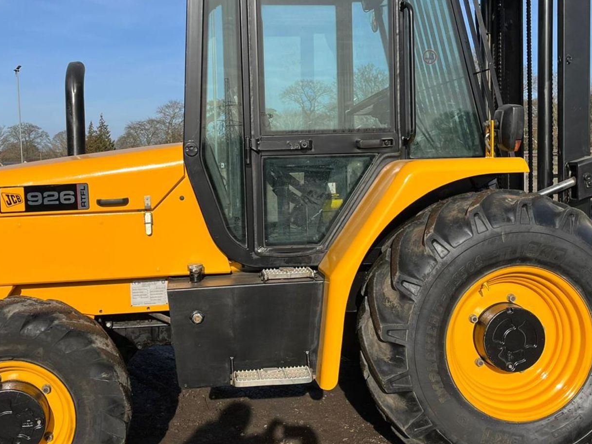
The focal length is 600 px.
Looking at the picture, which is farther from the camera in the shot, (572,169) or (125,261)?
(572,169)

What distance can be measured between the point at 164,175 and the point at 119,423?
48.4 inches

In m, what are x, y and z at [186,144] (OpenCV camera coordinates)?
(-0.56, -0.40, 3.05)

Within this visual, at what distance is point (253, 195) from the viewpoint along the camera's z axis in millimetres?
3142

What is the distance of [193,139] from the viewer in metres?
3.06

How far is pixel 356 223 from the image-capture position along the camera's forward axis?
3.09 metres

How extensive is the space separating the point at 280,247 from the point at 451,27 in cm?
153

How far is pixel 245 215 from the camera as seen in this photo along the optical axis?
3179 mm

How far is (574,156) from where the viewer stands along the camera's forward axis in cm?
376

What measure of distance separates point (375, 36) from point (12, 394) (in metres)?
2.53

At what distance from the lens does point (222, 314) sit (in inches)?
119

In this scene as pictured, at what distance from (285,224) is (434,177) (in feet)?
2.66

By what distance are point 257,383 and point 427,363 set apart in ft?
2.72

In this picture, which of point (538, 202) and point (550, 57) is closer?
point (538, 202)

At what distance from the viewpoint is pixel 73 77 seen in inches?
131

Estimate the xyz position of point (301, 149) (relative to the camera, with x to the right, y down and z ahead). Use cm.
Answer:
(3, -38, 311)

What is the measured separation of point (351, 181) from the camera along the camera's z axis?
3233mm

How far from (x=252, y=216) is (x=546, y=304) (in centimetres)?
162

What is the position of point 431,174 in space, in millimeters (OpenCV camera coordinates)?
(679, -243, 3034)

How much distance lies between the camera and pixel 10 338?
282cm

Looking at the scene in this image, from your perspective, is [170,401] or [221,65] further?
[170,401]
